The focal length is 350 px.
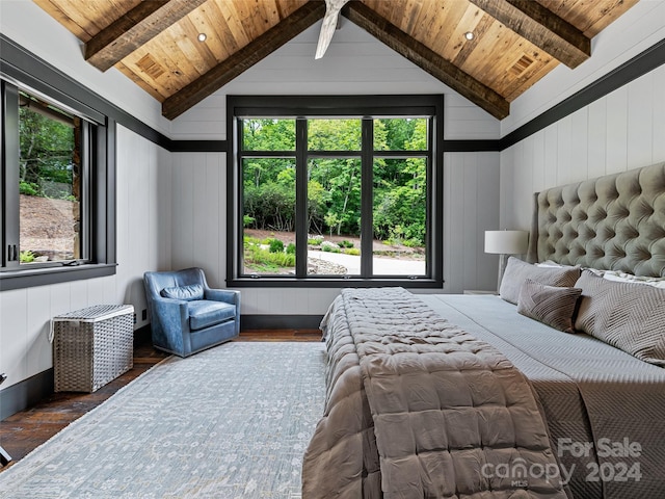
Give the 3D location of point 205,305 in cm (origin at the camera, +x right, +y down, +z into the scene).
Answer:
(-129, 57, 357)

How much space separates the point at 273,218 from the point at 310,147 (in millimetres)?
1034

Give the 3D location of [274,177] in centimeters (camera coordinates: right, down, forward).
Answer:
(-75, -94, 457)

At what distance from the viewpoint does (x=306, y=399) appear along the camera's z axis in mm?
2455

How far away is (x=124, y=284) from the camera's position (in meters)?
3.55

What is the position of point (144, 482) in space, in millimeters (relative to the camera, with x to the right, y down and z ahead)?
(-861, 1070, 1613)

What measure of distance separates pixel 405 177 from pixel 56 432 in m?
4.09

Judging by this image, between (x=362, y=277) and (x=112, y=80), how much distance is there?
336 cm

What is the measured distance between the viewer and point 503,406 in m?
1.25

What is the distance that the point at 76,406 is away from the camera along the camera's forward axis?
239cm

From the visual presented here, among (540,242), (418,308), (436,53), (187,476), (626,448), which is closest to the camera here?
(626,448)

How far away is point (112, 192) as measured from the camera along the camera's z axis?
3367 millimetres

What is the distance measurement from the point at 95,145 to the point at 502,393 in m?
3.78

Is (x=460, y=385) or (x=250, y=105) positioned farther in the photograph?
(x=250, y=105)

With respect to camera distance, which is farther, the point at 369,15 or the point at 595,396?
the point at 369,15

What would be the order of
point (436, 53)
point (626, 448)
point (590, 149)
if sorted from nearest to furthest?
point (626, 448), point (590, 149), point (436, 53)

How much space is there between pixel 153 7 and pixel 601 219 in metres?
3.80

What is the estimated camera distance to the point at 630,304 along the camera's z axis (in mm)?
1727

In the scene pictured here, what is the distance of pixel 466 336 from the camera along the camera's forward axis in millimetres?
1664

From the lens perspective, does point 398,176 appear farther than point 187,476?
Yes

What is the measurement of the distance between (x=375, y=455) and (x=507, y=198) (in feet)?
12.6

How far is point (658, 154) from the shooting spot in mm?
2188

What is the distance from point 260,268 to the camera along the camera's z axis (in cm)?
461
